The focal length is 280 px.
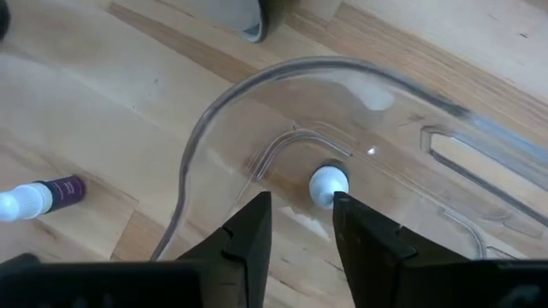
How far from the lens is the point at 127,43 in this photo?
0.164 meters

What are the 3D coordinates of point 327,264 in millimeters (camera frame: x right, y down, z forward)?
(29, 67, 171)

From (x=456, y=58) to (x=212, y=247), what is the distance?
0.165 m

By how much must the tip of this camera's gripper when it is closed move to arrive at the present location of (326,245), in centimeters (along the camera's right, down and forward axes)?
(1.7, 3.6, 6.1)

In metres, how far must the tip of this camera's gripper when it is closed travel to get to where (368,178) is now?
0.070

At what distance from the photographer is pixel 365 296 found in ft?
0.250

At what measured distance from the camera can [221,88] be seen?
16.5cm

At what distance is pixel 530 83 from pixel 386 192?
0.326 feet

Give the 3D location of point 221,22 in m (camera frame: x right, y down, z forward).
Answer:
(-0.034, -0.078, 0.161)

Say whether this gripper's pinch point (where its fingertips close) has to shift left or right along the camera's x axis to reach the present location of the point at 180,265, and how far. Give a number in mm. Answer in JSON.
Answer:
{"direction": "left", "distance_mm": 23}

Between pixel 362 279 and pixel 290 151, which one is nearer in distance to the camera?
pixel 362 279

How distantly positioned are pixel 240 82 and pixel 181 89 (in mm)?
35

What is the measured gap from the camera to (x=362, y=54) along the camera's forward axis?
0.158 meters

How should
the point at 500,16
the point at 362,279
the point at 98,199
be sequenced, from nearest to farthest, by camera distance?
the point at 362,279 < the point at 500,16 < the point at 98,199

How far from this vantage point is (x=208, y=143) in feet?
0.553

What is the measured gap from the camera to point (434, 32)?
0.155m

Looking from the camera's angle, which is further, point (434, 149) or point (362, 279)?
point (434, 149)

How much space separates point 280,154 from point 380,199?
65 mm

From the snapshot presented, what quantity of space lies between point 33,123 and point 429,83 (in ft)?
0.789

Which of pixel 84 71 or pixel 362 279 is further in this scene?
pixel 84 71

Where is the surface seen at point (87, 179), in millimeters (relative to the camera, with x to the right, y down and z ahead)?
(-121, 15, 174)

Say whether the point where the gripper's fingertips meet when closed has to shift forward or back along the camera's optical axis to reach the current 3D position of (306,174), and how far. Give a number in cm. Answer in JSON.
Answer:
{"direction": "forward", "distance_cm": 5.7}

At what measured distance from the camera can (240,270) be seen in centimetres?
5.6

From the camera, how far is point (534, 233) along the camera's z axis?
163 mm

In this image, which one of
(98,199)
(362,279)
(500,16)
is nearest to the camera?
(362,279)

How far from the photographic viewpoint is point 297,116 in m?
0.164

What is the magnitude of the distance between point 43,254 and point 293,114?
0.185m
